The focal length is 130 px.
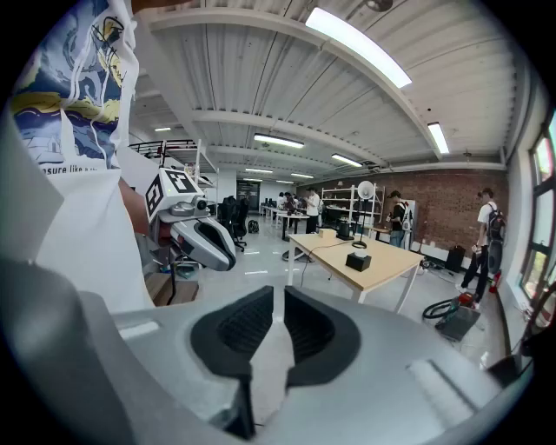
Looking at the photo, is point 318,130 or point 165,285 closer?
point 165,285

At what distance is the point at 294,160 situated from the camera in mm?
4620

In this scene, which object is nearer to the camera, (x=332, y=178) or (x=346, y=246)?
(x=346, y=246)

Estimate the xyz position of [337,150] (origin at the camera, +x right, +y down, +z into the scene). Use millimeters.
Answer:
(1830, -2231, 3649)

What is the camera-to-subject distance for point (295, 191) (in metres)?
6.027

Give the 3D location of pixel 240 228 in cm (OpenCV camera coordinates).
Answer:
(-84.4, 14.1, 276.9)

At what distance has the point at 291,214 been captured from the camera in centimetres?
367.4

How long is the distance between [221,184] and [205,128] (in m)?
2.800

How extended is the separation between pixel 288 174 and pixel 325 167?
1.563 meters

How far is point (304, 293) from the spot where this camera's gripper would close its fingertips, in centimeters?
3.0

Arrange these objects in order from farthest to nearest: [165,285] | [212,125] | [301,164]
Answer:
[301,164], [212,125], [165,285]

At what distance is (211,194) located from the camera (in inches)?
189.43

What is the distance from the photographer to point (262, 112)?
218.1cm

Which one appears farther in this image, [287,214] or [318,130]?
[287,214]

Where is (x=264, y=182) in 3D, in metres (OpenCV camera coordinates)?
(-0.659, -1.766, 5.701)

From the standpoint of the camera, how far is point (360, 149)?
322.7cm

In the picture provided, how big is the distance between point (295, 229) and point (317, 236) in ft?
7.913

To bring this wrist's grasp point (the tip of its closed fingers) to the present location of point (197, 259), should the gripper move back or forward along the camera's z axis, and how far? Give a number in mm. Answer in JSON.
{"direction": "forward", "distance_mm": 64}

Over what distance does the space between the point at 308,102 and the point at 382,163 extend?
3.564 meters

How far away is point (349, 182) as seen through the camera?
535.3 centimetres

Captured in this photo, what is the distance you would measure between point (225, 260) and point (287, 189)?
20.086 ft

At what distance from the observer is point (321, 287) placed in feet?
5.515

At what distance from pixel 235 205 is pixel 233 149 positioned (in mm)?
2742

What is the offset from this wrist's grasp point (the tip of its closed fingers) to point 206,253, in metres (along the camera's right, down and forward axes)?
(-0.095, -0.009, 0.061)

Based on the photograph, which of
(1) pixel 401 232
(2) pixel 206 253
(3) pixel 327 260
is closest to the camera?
(2) pixel 206 253

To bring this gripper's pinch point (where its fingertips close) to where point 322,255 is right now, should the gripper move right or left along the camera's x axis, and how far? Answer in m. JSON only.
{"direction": "right", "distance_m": 0.317}

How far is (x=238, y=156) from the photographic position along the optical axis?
4784 millimetres
